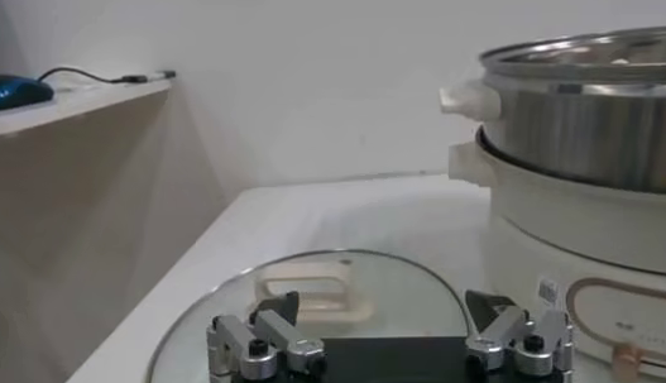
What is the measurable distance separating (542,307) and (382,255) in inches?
7.89

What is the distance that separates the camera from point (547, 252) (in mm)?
296

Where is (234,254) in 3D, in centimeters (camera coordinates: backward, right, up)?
(-54.6, -12.7, -8.2)

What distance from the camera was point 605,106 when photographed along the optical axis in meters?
0.228

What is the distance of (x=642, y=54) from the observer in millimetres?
403

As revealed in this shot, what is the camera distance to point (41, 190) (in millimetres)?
833

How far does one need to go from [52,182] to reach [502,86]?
84.4cm

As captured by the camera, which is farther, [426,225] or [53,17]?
[53,17]

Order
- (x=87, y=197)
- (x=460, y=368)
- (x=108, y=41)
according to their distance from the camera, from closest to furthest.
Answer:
(x=460, y=368) < (x=108, y=41) < (x=87, y=197)

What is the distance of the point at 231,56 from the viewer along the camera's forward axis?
2.308 ft

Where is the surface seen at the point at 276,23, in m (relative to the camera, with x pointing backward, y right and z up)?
(-0.674, -0.090, 0.267)

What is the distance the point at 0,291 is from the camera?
3.076 ft

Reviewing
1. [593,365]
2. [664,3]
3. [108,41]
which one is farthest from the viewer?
[108,41]

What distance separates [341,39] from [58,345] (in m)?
0.925

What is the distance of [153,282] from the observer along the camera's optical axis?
87.9 cm

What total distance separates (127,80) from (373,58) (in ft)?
1.271

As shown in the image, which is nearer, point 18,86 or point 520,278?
point 520,278

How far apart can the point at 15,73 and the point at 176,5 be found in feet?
1.076

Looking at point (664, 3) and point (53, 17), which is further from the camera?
point (53, 17)

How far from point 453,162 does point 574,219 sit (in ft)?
0.432

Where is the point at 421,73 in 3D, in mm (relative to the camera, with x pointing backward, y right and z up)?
(-668, 144, 190)

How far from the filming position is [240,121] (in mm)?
741

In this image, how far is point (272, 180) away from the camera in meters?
0.769
